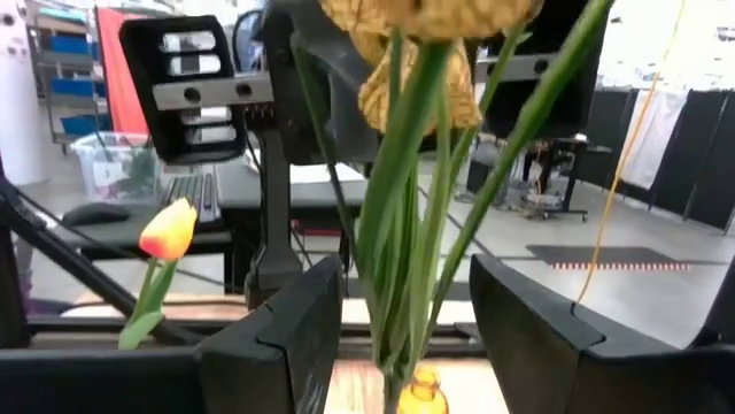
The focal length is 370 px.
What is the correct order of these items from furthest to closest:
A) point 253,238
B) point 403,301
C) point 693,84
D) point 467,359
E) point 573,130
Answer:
point 693,84 → point 253,238 → point 467,359 → point 573,130 → point 403,301

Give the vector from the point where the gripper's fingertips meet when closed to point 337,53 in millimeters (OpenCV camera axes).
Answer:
(-22, -66, 4)

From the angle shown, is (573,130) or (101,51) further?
(101,51)

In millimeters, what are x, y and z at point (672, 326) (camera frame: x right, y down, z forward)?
(2164, 846, 2640)

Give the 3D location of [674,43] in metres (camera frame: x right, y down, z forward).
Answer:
(3.707, -2.041, 4.490)

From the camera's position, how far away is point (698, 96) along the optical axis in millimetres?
4759

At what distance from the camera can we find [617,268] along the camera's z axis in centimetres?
357.0

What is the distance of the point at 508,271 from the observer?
0.090 metres

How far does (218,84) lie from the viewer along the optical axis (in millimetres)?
145

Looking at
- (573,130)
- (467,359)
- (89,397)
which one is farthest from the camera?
(467,359)

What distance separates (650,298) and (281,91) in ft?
12.493

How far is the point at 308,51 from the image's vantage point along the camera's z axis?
12.0 cm

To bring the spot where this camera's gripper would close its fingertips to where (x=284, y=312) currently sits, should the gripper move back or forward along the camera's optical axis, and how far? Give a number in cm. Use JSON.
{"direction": "back", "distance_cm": 4.1}

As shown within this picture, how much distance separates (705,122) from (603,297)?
11.586ft

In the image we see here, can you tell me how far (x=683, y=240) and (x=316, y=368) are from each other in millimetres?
6029

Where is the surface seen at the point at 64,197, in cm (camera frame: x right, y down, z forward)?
(-292.3, -11.2, 345.1)

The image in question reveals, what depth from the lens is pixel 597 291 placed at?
304.9 centimetres

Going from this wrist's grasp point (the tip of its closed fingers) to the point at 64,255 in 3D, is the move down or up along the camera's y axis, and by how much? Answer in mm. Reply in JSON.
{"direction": "down", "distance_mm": 44}

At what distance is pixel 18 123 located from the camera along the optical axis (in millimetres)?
3510

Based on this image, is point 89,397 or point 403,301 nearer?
point 89,397

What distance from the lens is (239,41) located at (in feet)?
0.500

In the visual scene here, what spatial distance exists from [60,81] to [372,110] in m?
5.660

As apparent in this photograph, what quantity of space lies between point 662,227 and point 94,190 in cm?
636.3

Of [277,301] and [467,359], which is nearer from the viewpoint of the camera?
[277,301]

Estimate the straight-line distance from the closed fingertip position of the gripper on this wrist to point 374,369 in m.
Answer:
0.533

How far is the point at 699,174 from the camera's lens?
15.783 ft

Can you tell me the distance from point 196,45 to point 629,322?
326.4cm
